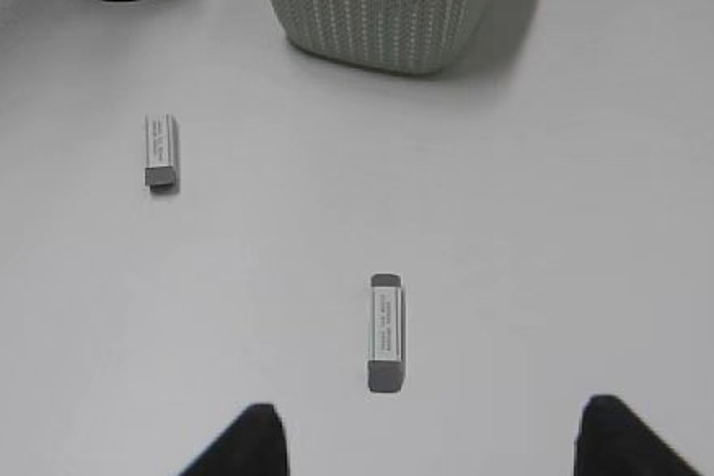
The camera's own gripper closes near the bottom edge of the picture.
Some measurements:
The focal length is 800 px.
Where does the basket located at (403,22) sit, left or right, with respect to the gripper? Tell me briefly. Left, judging by the image.
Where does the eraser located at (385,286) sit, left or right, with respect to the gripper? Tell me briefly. Left, judging by the image.
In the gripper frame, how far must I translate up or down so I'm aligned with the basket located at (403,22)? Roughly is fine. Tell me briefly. About 0.02 meters up.
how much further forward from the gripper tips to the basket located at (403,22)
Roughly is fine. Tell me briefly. About 0.41 meters.
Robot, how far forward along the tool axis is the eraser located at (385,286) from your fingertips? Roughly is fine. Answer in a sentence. That'd be 0.28 meters.
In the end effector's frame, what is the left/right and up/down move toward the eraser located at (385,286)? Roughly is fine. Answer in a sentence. The gripper should go 0.02 meters left and 0.09 meters down.
